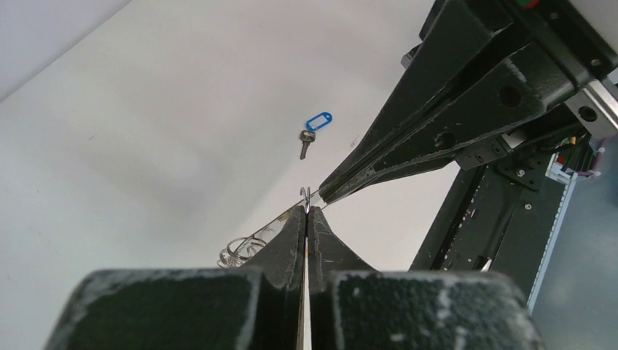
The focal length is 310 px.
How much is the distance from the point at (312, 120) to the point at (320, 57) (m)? 0.140
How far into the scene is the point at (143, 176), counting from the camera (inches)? 19.1
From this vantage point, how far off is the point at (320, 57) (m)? 0.584
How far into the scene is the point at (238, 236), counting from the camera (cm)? 45.1
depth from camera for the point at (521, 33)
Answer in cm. 10.4
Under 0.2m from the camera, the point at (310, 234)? Yep.
